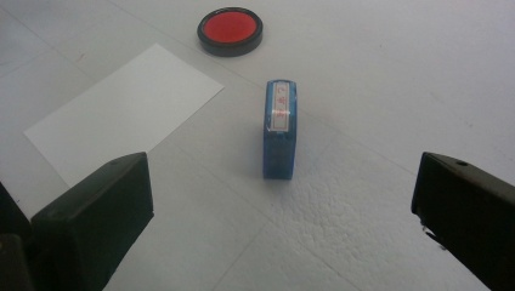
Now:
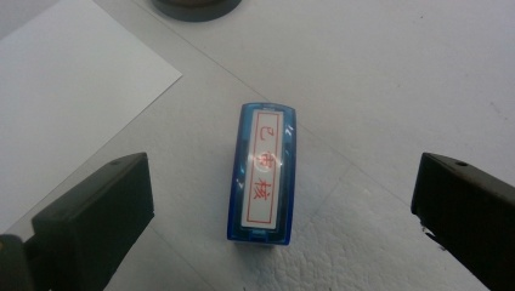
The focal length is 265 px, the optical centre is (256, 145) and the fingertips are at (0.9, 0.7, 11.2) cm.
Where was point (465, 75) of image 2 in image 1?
[413, 78]
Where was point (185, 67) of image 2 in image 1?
[225, 83]
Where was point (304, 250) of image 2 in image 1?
[310, 181]
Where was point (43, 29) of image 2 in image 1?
[135, 67]
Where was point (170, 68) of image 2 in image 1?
[216, 83]
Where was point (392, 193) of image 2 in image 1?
[368, 147]
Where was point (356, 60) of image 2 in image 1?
[338, 72]
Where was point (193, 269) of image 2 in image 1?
[238, 195]
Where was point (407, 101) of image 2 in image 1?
[373, 94]
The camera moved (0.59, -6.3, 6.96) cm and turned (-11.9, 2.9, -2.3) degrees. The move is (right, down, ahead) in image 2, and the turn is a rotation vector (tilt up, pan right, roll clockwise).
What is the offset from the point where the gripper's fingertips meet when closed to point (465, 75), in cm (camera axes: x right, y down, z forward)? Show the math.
Same point in image 1: (413, 78)
Lens distortion: small
With the camera's turn undone = (413, 78) rotated by (11.9, -2.9, 2.3) degrees = (410, 25)
Shift in x = 410 − 465 = -55 px
Pixels from centre = 410 − 256 = 154 px
Depth = (focal length × move right − pixels from centre × move ahead) ÷ shift = (265 × 0.59 − 154 × 6.96) ÷ (-55) = (156.35 − 1071.84) ÷ (-55) = -915.49 ÷ (-55) = 16.6 cm
Right of the camera = (x − centre x) × depth ÷ focal length = (465 − 256) × 16.6 ÷ 265 = 13.1 cm
Down from the camera = (y − centre y) × depth ÷ focal length = (75 − 145) × 16.6 ÷ 265 = -4.4 cm
From the fingertips = (right, down, depth) − fingertips = (13.1, -4.4, 16.6) − (0.9, 0.7, 11.2) = (12.2, -5.1, 5.4) cm
If I closed now, would that point be between the fingertips? no
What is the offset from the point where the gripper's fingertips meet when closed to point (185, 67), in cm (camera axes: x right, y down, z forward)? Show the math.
Same point in image 1: (225, 83)
Lens distortion: small
With the camera's turn undone = (225, 83) rotated by (11.9, -2.9, 2.3) degrees = (212, 19)
Shift in y = 19 − 67 = -48 px
Pixels from centre = 19 − 145 = -126 px
Depth = (focal length × move down − pixels from centre × move ahead) ÷ shift = (265 × (-6.3) − (-126) × 6.96) ÷ (-48) = (-1669.5 − (-876.96)) ÷ (-48) = -792.54 ÷ (-48) = 16.5 cm
Right of the camera = (x − centre x) × depth ÷ focal length = (185 − 256) × 16.5 ÷ 265 = -4.4 cm
Down from the camera = (y − centre y) × depth ÷ focal length = (67 − 145) × 16.5 ÷ 265 = -4.9 cm
From the fingertips = (right, down, depth) − fingertips = (-4.4, -4.9, 16.5) − (0.9, 0.7, 11.2) = (-5.3, -5.6, 5.3) cm
If I closed now, would that point be between the fingertips? no
